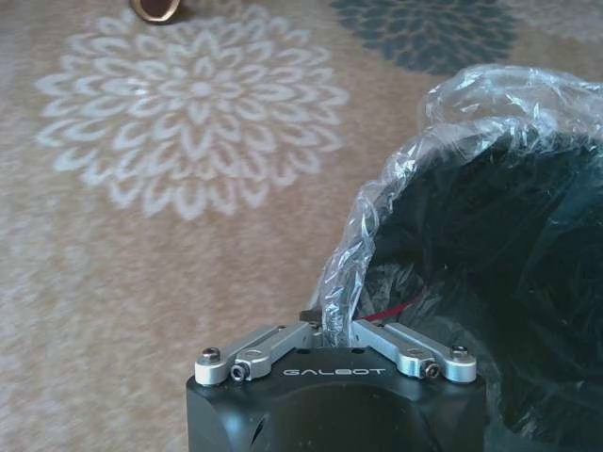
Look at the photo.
From where the picture was taken, the spot at pixel (8, 252) is about 423mm away.
Relative to the camera, the spot at pixel (181, 321) sits at a depth of 416mm.
Of the spot at pixel (198, 350) and the spot at pixel (317, 140), the camera is farther from the spot at pixel (317, 140).
Measured in 3D, the distance from the spot at pixel (198, 350) to the spot at pixel (8, 252) is 248mm.
Seen from the camera, the spot at pixel (307, 270) lies at a depth of 460mm.
Judging by eye, the spot at pixel (292, 243) is 473mm from the camera.
The camera's distance to the spot at pixel (228, 298) comes out to 433mm.
